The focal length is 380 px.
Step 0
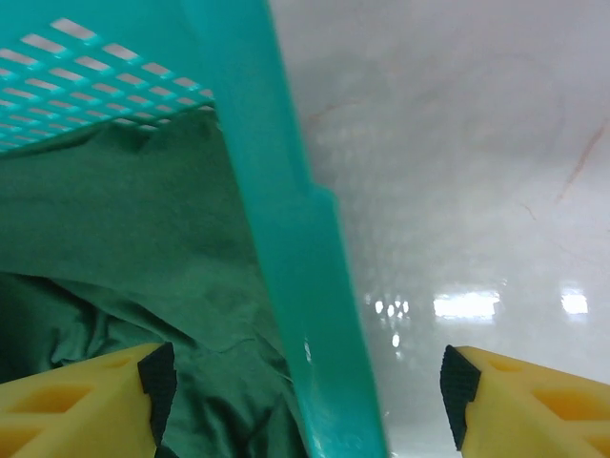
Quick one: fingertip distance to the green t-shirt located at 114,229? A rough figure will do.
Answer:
5 inches
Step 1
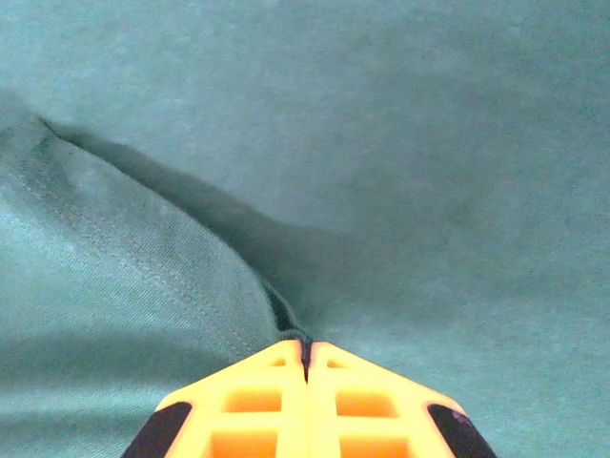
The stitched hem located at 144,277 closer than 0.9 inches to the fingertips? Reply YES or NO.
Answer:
NO
